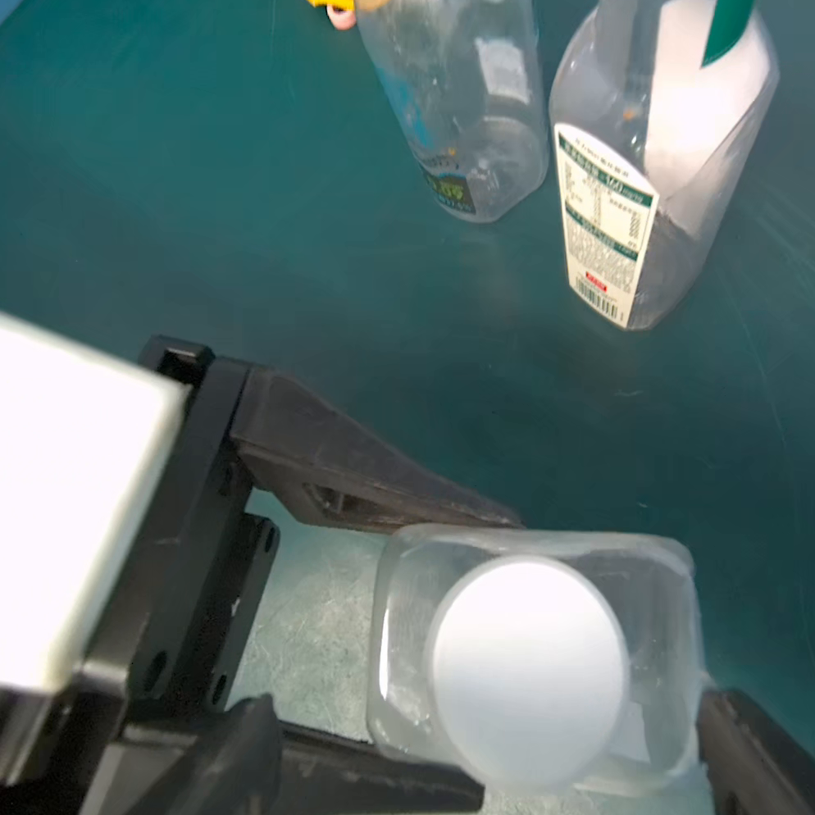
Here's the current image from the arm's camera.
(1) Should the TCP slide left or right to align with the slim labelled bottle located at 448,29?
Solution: left
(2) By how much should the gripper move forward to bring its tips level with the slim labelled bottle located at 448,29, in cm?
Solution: 18 cm
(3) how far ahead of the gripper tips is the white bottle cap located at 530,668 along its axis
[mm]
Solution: 9 mm
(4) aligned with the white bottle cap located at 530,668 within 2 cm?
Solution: yes
